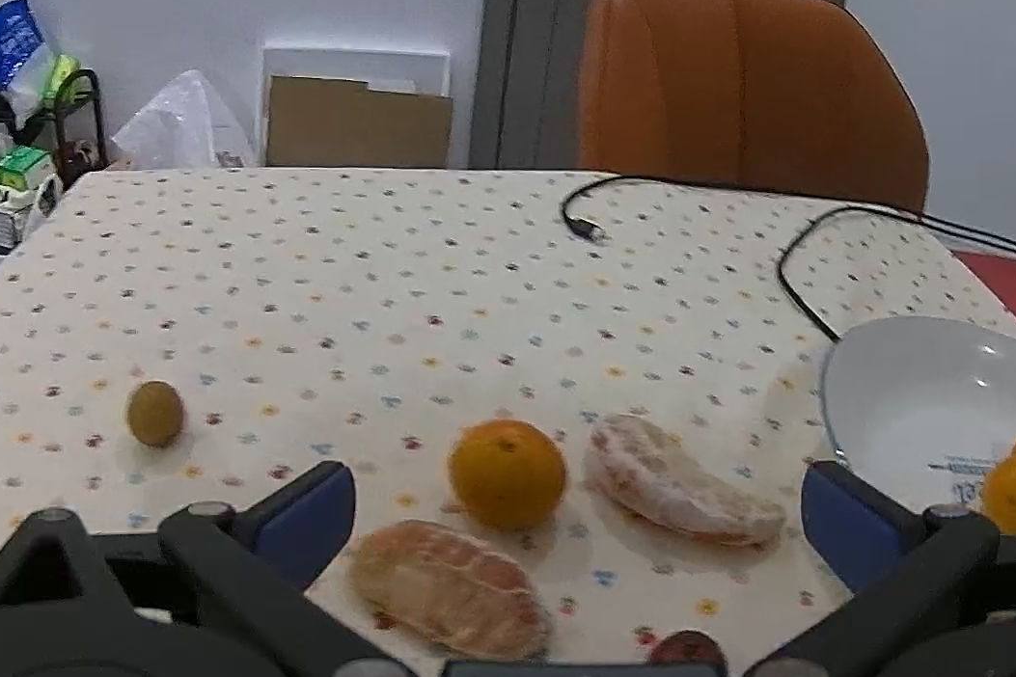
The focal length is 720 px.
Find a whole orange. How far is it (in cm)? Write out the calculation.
Location: (506, 466)
Edges: (449, 474), (565, 474)
Apparent size = 565 - 449 = 116 px
True size ~ 4.2 cm
Depth = focal length * true size / apparent size = 720 * 4.2 / 116 = 26.1 cm
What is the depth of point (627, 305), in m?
0.40
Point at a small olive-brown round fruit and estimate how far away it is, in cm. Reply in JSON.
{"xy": [157, 414], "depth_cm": 25.2}
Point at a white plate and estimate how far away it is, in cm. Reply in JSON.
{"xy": [924, 401], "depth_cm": 34.3}
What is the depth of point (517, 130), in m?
1.71
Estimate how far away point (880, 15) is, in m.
1.48
